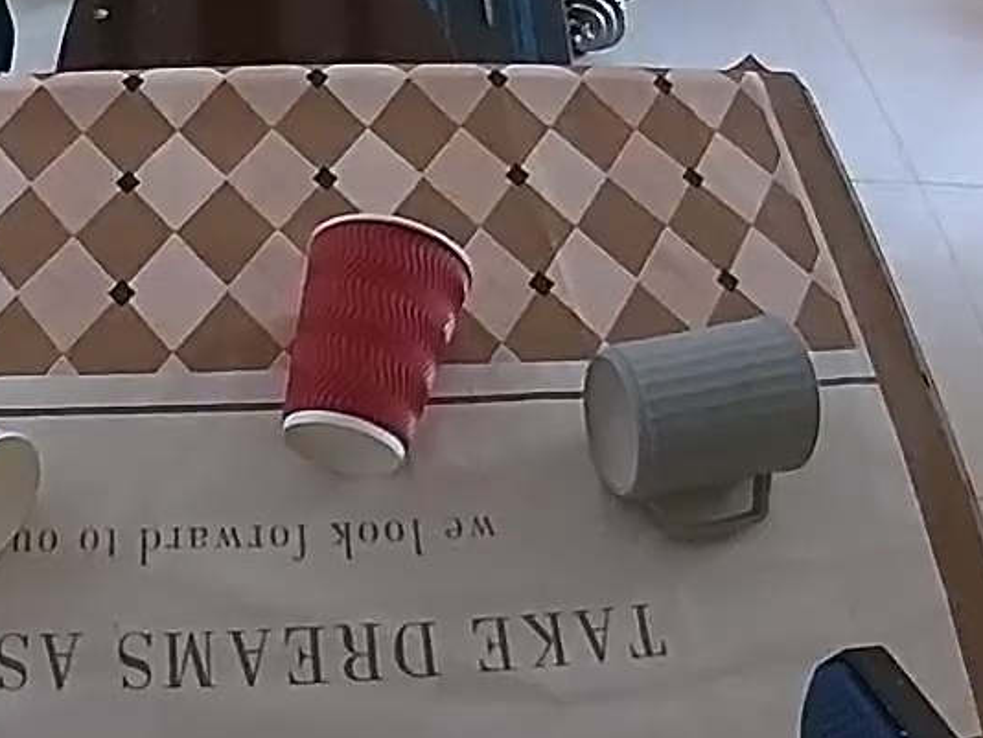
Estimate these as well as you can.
Which way should a virtual pan shift the view, left or right, so that the grey mug drifts toward the centre?
Answer: right
Printed on a clear overhead transparency and flipped over, which side of the grey mug would the red cup show up on, right or left?
Answer: right
